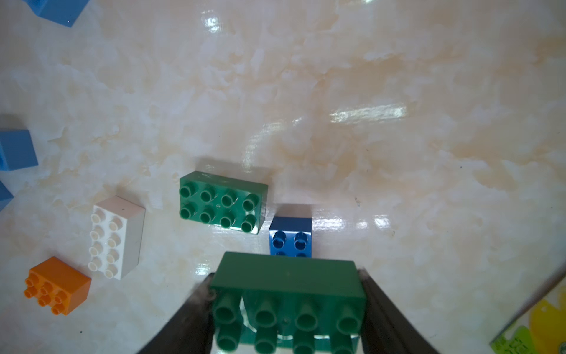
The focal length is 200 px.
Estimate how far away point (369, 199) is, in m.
0.150
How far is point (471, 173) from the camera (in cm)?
13.5
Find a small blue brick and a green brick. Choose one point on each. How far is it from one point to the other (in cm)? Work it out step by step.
Small blue brick: pixel (289, 230), depth ~ 14.6 cm
Green brick: pixel (225, 202), depth ~ 14.4 cm
Difference across the image ~ 5.1 cm
Depth difference = 14.6 - 14.4 = 0.2 cm
Total distance = sqrt(difference across the image**2 + depth difference**2) = sqrt(5.1**2 + 0.2**2) = 5.1 cm
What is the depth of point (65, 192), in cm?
19.2
